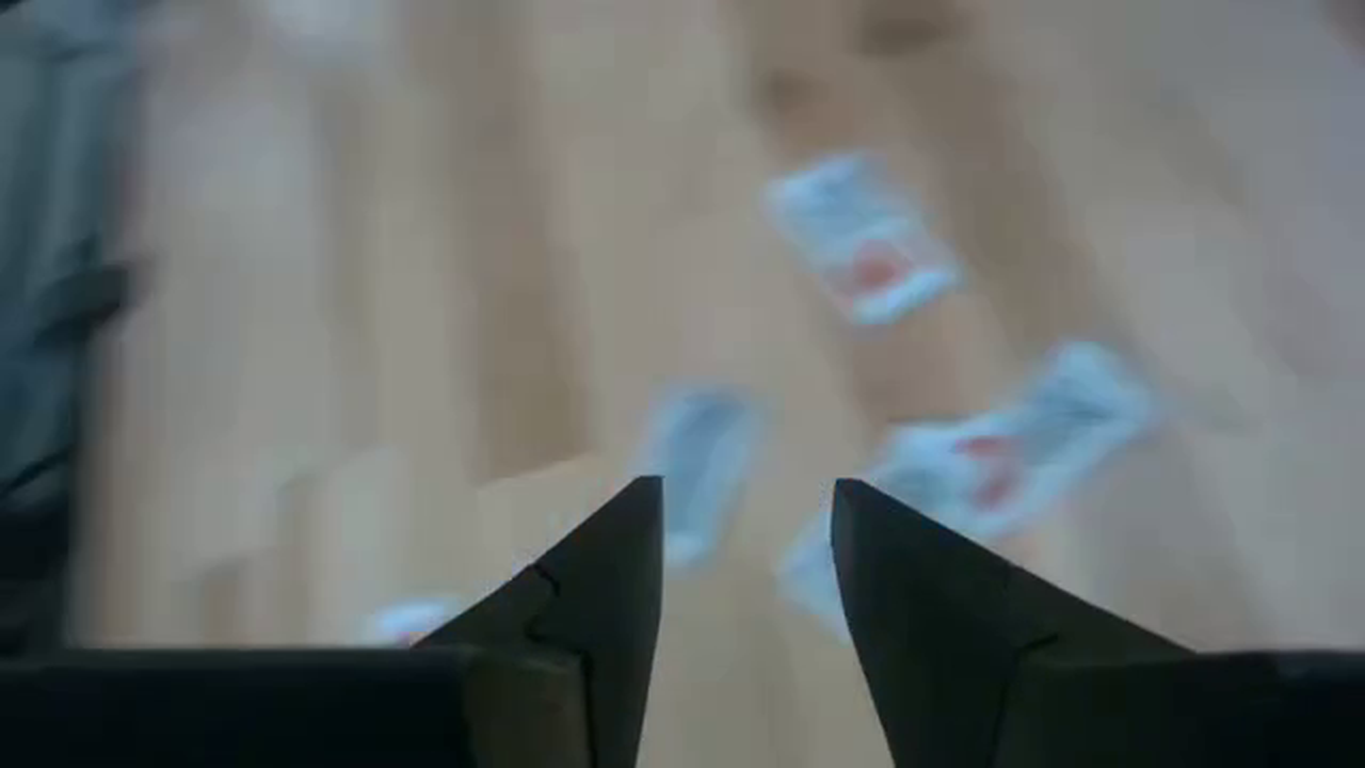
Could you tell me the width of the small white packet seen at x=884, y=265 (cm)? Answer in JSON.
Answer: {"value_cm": 3.9}
